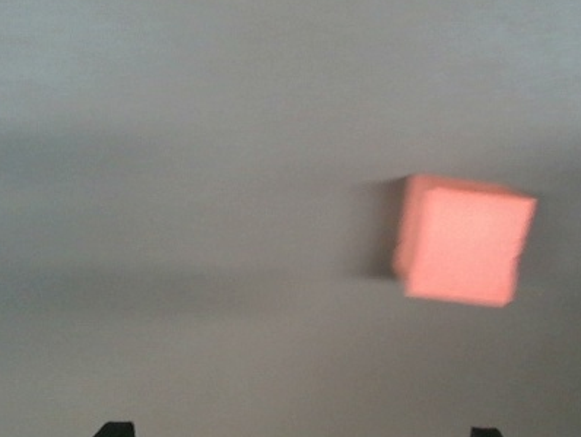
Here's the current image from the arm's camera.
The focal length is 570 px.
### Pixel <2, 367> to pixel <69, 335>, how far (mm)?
55 mm.

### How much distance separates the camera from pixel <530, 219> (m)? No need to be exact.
0.36 m.

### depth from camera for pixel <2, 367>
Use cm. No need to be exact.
40 cm.

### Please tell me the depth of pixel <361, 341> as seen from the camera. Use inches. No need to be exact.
15 in.

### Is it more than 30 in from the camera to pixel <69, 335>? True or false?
False.

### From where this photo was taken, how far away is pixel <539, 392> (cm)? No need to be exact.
38 cm.

